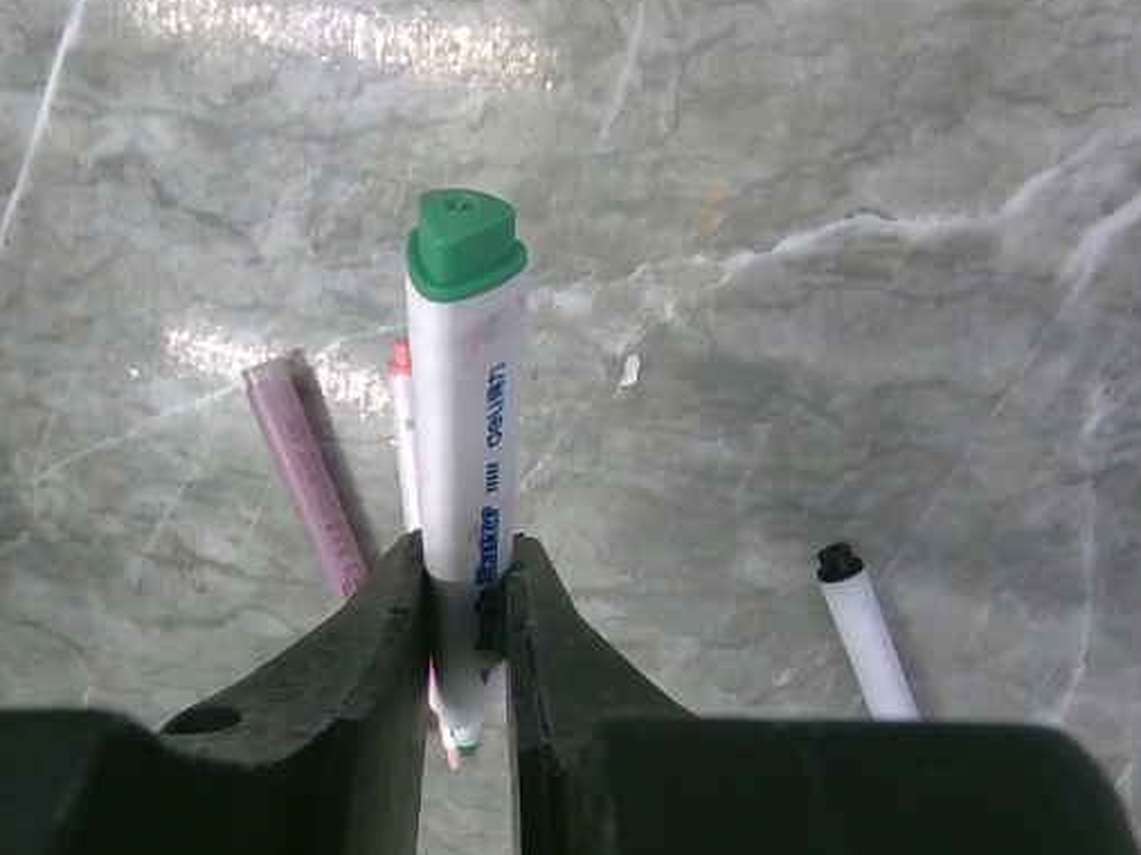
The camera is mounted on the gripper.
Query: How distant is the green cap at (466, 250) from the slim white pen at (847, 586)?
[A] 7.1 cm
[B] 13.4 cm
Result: B
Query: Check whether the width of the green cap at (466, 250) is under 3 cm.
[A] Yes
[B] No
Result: A
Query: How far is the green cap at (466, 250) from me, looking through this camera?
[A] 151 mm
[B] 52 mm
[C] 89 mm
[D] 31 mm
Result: C
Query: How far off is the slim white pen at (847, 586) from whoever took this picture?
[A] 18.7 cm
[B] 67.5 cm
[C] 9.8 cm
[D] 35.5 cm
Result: A
